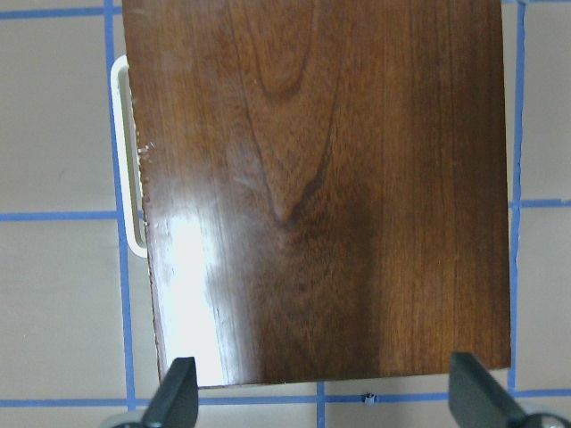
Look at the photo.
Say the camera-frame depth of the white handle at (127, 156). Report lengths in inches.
Roughly 13.6 in.
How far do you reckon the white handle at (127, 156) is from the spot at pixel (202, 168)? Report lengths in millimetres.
About 94 mm apart.
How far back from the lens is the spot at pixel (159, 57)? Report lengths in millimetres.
Approximately 284 mm.
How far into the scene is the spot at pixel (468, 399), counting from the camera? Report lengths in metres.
The spot at pixel (468, 399) sits about 0.129 m away.
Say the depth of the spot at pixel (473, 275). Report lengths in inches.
Estimated at 11.7 in.
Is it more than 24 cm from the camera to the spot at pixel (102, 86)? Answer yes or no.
yes
